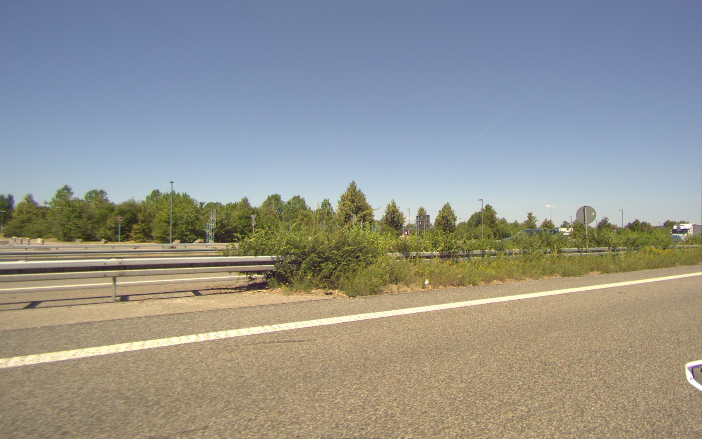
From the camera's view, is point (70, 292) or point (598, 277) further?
point (598, 277)

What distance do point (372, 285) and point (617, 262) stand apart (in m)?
10.7

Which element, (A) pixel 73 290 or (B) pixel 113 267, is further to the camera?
(A) pixel 73 290

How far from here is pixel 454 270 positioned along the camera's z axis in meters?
9.06

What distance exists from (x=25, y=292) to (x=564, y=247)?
15835mm

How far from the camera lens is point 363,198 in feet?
178

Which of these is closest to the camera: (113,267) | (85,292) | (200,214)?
(113,267)

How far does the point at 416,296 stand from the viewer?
724 centimetres

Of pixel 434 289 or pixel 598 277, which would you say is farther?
pixel 598 277

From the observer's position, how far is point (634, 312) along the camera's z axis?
625cm

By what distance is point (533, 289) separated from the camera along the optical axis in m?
8.28

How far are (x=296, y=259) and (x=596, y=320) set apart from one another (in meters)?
5.77

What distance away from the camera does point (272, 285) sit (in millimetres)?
8032

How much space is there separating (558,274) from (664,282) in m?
2.45

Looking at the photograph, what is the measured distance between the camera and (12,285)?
832cm

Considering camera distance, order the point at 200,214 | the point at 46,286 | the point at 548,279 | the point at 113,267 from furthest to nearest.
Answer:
the point at 200,214
the point at 548,279
the point at 46,286
the point at 113,267

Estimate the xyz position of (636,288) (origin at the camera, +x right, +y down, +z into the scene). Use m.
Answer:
(6.76, 1.53, 8.61)

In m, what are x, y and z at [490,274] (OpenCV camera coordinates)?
(3.72, 1.35, 9.79)

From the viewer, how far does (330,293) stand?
732 centimetres

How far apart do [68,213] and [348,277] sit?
47.7m

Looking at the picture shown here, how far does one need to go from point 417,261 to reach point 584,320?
4.26 metres

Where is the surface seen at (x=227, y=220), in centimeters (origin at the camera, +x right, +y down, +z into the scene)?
(-1497, -15, 4291)

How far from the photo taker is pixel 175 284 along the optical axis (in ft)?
27.5
